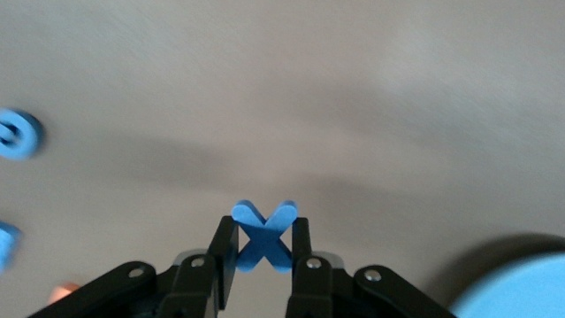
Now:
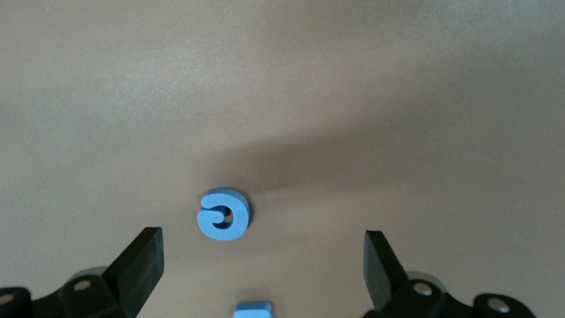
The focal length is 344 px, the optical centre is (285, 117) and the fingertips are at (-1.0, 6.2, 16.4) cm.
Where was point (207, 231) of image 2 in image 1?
out of view
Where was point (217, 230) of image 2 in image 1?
[1, 145]
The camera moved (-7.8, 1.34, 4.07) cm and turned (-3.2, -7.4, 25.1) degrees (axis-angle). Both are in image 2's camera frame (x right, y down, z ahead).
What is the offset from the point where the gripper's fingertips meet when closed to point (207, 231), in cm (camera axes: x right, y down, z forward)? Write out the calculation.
Match in image 1: out of view, so can't triangulate
Estimated depth ≈ 21.4 cm
Right of the camera = (x − centre x) × depth ÷ focal length = (207 − 285) × 21.4 ÷ 344 = -4.9 cm
Down from the camera = (y − centre y) × depth ÷ focal length = (231 − 117) × 21.4 ÷ 344 = 7.1 cm
Offset = (right, down, depth) − fingertips = (-4.9, 7.1, 21.4) − (-1.0, 6.2, 16.4) = (-3.9, 0.9, 5.0) cm
Between the fingers? no
